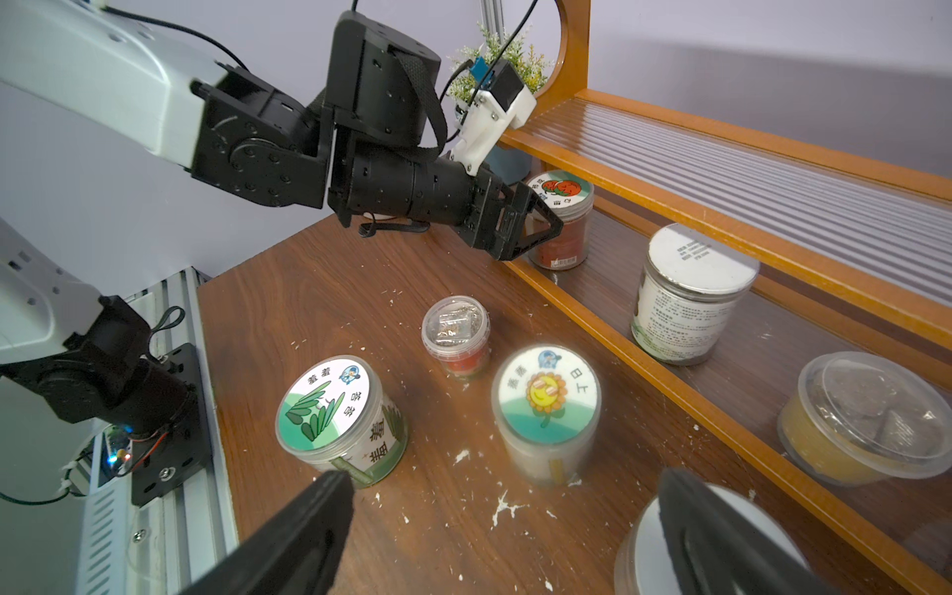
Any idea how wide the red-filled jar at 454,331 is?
About 6.9 cm
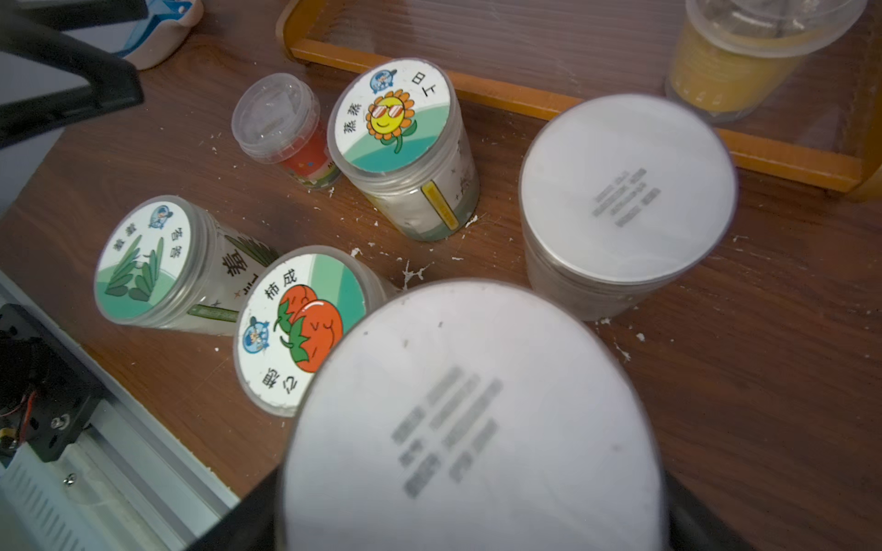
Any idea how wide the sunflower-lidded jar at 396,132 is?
About 8.3 cm
